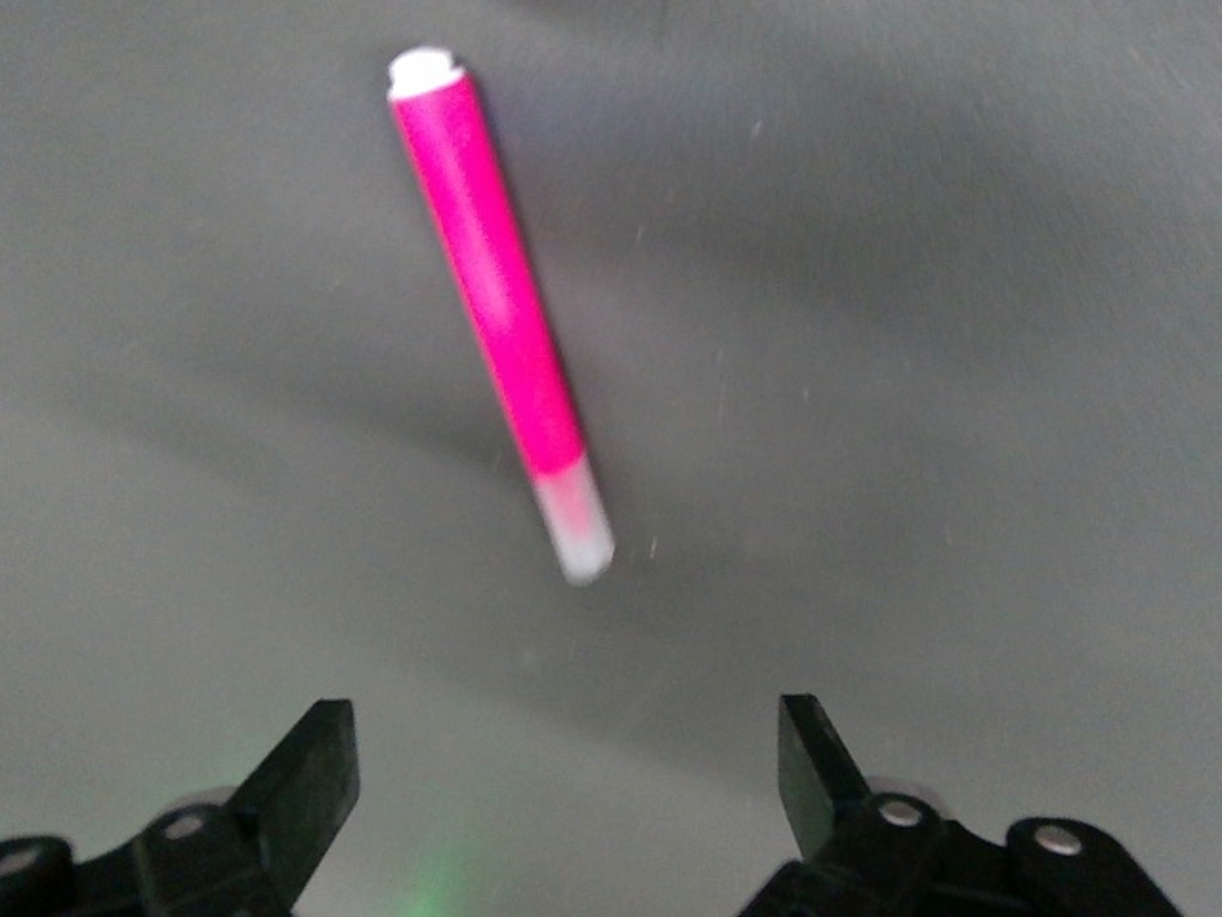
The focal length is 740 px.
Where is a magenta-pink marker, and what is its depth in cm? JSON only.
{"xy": [501, 316], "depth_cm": 16.6}
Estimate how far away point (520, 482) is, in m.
0.205
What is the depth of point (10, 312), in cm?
19.7
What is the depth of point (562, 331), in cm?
17.6
